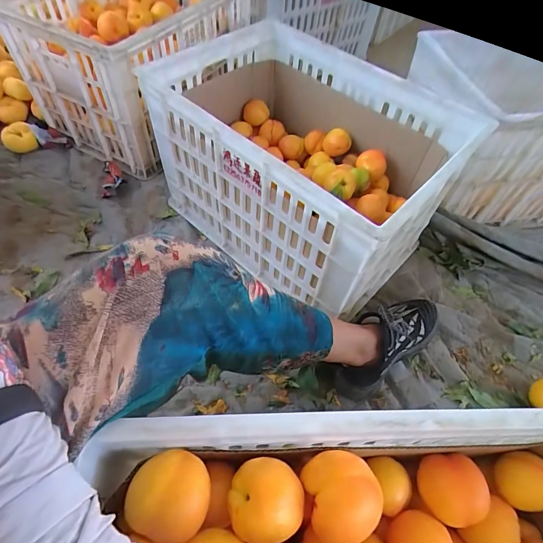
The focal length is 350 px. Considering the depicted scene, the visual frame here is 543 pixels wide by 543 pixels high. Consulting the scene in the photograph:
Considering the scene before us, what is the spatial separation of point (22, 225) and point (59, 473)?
0.73 m

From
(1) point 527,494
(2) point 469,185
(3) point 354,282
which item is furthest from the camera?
(2) point 469,185

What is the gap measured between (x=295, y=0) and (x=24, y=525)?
1140mm

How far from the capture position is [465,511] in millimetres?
355

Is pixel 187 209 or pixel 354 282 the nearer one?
pixel 354 282

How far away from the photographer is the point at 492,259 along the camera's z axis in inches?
29.58

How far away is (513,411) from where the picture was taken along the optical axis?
320mm

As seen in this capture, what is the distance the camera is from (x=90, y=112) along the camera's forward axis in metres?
0.79

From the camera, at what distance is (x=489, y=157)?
0.66 m

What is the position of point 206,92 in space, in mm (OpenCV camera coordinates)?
(-145, -399, 787)

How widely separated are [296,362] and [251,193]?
27.4cm

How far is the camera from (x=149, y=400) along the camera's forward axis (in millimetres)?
307

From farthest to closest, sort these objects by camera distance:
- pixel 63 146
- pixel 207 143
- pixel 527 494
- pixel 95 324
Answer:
pixel 63 146 > pixel 207 143 > pixel 527 494 > pixel 95 324

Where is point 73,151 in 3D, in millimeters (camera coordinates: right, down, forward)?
(-518, -313, 925)

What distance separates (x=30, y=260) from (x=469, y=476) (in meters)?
0.83

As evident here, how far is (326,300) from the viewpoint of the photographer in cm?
59.7

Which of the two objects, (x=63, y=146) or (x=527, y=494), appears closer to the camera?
(x=527, y=494)

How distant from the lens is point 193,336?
0.31 meters

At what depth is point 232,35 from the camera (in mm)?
679

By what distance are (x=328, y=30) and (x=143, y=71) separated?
0.72 metres

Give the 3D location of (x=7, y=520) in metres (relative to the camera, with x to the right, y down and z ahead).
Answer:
(-0.148, 0.140, 0.199)

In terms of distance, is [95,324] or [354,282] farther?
[354,282]

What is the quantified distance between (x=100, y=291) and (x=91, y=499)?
0.14m
